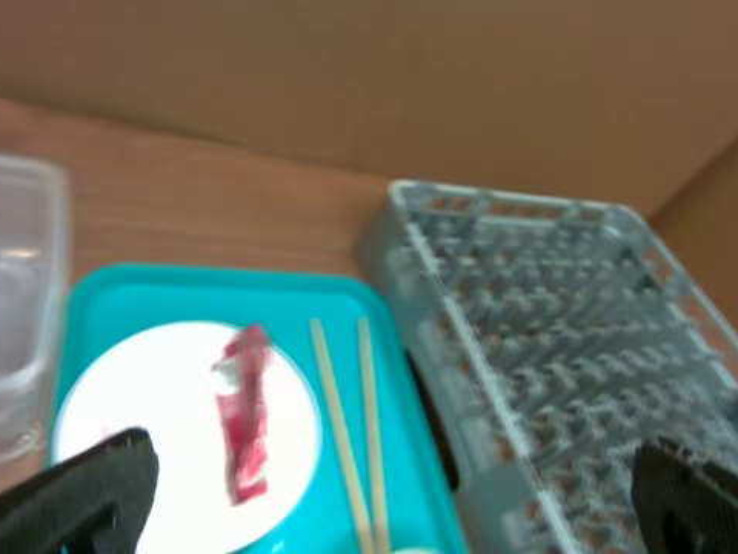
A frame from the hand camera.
1. What's the straight-line gap from fingertip to the chopstick located at (352, 482)?
36.2 centimetres.
